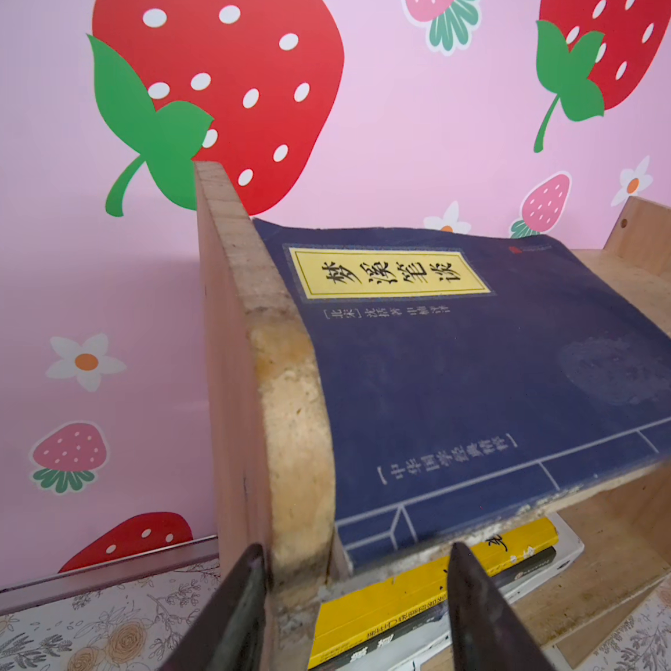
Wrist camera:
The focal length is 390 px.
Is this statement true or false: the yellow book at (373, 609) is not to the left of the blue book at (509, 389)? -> False
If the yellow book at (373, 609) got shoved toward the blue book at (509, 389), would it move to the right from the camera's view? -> Yes
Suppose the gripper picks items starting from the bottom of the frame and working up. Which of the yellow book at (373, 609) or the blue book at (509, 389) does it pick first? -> The yellow book
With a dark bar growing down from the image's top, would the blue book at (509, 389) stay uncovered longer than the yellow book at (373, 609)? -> No
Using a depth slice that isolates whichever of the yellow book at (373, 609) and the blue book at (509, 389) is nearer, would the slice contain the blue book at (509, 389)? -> Yes
